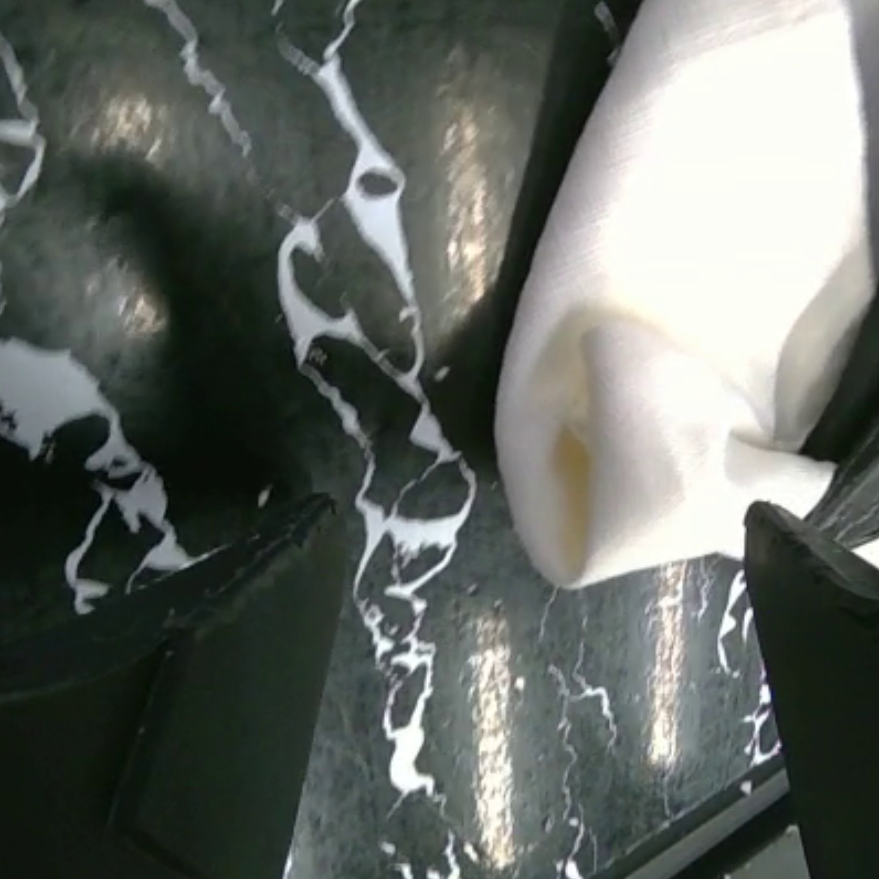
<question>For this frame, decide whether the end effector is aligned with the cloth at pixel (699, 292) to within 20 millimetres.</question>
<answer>nope</answer>
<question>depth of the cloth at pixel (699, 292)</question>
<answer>184 millimetres</answer>
